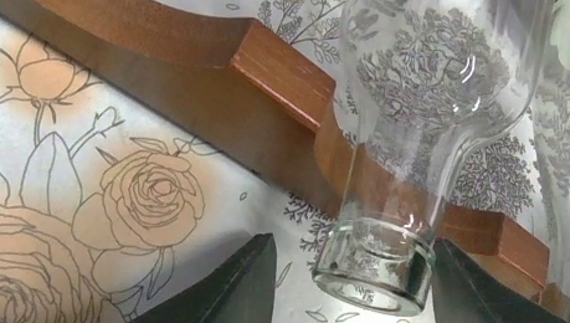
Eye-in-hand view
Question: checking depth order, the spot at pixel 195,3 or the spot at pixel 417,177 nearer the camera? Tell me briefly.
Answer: Going with the spot at pixel 417,177.

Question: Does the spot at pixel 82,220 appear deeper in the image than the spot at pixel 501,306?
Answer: yes

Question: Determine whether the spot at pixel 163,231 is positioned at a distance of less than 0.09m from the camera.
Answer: no

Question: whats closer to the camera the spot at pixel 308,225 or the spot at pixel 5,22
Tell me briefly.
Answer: The nearer one is the spot at pixel 5,22.

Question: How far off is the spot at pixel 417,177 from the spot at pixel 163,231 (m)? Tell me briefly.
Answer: Estimated: 0.067m.

